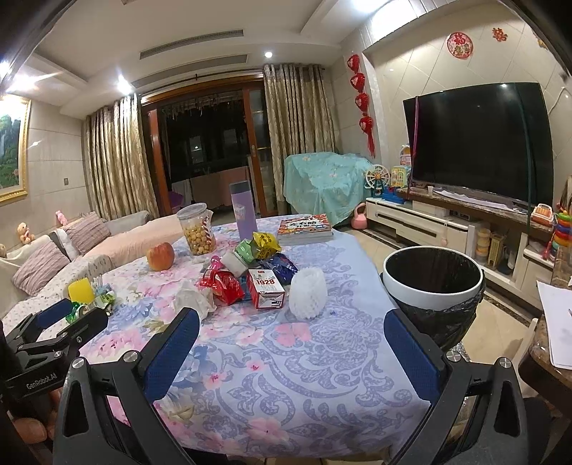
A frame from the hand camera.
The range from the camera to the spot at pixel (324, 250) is 55.7 centimeters.
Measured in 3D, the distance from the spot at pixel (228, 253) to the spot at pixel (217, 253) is 27.7 centimeters.
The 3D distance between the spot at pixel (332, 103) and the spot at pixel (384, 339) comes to 331.8 centimeters.
